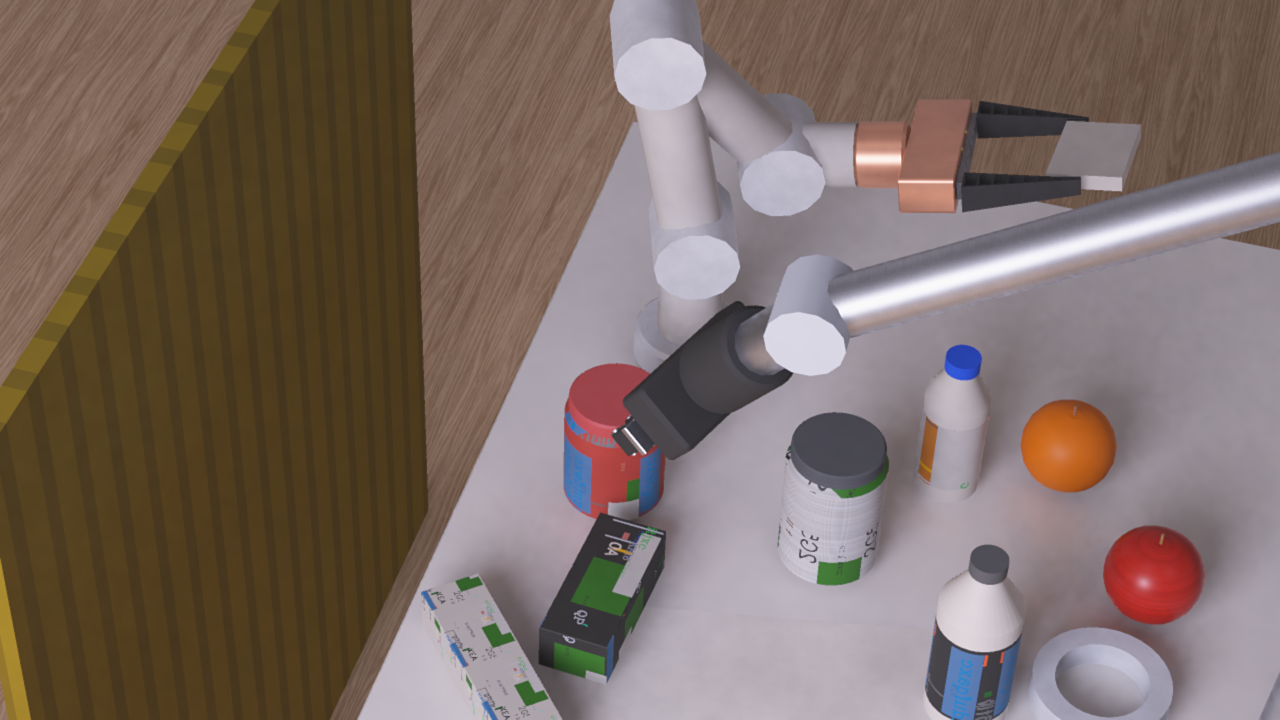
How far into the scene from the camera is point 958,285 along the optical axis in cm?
168.7

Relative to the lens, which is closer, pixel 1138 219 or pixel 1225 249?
pixel 1138 219

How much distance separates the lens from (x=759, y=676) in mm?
2234

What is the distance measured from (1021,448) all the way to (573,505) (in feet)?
1.276

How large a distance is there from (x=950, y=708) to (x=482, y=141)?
5.681 ft

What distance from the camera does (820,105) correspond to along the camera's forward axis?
382.9 centimetres

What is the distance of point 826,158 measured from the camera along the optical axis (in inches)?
94.35

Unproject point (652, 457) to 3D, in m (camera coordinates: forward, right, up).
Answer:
(2.312, 0.010, -0.081)

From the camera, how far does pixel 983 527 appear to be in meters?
2.362

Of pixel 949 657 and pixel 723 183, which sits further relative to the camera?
pixel 723 183

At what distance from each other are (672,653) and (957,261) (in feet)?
2.157

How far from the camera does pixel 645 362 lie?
2478 mm

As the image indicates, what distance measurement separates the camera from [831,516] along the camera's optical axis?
88.35 inches

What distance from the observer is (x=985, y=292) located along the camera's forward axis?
1688 mm

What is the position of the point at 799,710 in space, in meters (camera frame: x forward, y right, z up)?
(2.209, 0.127, -0.280)

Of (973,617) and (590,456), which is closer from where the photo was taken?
(973,617)

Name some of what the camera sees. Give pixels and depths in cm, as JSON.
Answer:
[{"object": "bottle", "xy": [953, 428], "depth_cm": 232.2}, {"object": "box", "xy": [602, 598], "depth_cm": 222.9}]

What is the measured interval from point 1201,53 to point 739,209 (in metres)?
1.491
